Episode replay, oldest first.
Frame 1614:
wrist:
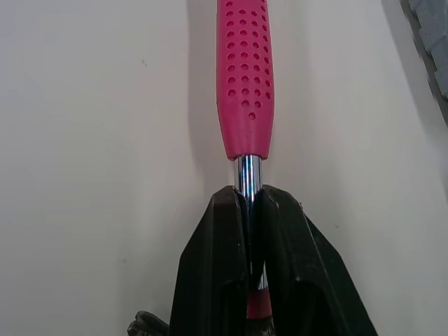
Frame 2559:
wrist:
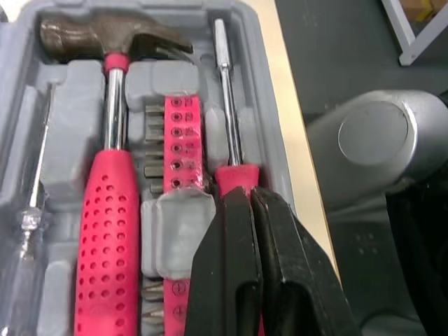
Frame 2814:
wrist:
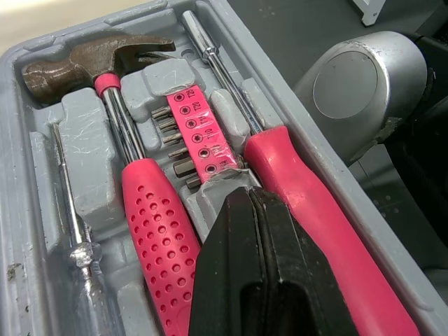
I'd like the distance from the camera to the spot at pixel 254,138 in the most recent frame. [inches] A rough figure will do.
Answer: 4
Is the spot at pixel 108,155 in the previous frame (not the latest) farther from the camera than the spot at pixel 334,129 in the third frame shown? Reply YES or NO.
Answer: NO.
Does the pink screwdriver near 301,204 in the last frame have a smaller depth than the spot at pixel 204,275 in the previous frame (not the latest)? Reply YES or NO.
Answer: NO.
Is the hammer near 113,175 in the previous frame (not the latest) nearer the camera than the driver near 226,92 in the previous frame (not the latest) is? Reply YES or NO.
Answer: YES.
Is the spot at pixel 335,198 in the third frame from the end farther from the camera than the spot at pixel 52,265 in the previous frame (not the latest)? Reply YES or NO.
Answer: YES.
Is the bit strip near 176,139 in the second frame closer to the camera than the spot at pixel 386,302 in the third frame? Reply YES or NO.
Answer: NO.
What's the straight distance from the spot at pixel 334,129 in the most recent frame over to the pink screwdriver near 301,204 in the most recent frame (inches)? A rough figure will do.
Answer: 7
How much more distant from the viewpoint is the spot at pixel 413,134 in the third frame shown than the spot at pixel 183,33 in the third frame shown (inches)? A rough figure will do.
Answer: 4
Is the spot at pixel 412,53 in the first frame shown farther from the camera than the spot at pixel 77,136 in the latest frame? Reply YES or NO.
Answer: YES.
